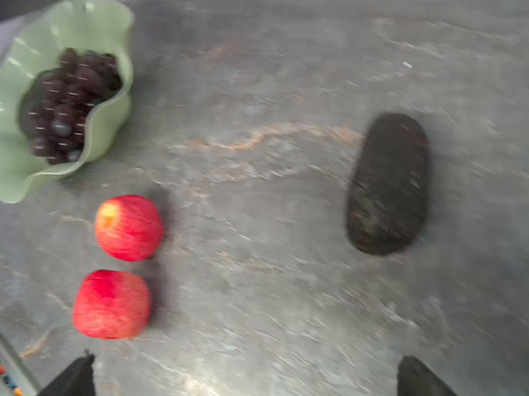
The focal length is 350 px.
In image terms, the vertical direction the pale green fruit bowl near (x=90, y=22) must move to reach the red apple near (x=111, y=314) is down.
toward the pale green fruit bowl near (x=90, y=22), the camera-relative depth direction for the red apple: farther
